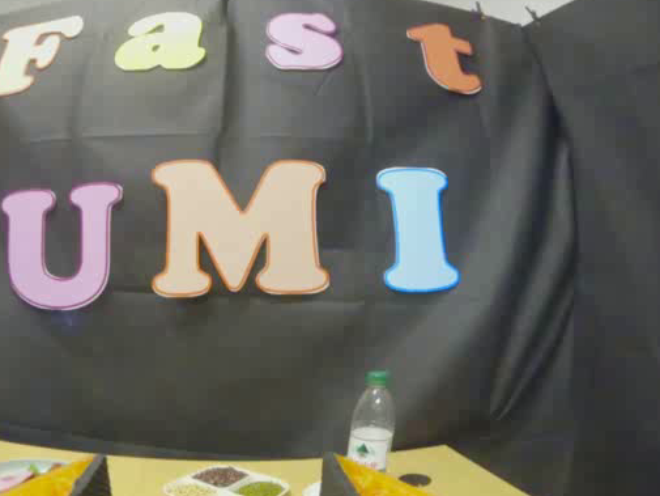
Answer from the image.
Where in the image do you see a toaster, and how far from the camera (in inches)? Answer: I can't find the toaster in this picture.
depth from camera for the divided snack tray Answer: ~21.3 inches.
